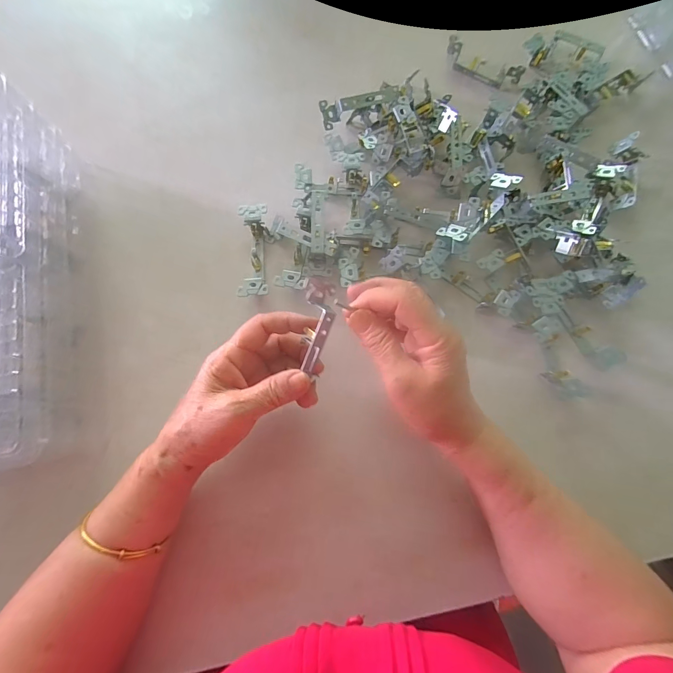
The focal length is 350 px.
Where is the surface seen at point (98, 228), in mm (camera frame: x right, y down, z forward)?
(-267, -121, 393)

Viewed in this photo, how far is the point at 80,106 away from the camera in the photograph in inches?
17.65

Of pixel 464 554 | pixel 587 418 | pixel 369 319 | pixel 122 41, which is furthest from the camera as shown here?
pixel 122 41

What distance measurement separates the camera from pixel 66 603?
24.3 cm

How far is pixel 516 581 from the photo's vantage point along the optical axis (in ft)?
0.97

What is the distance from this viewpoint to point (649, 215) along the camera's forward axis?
1.364 ft

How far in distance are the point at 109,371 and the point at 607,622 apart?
0.48 meters

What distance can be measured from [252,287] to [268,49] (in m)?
0.34

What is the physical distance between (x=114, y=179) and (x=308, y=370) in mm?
339

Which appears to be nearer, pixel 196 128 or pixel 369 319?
pixel 369 319

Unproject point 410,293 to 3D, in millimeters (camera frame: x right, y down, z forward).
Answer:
(54, -31, 257)

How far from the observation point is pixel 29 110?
1.111 feet

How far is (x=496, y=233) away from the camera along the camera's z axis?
1.329 feet

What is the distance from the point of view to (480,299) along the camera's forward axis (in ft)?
1.27

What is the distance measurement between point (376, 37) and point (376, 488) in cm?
55.6

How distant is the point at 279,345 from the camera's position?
1.027 ft

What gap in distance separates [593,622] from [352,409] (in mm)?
243

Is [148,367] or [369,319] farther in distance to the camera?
[148,367]

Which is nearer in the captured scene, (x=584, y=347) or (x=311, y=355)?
(x=311, y=355)

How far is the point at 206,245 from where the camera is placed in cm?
39.6

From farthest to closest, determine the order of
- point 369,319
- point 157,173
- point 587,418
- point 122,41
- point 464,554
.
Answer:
point 122,41 → point 157,173 → point 587,418 → point 464,554 → point 369,319

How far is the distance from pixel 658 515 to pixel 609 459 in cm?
6.7

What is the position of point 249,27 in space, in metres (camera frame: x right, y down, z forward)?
(-0.119, -0.421, 0.476)
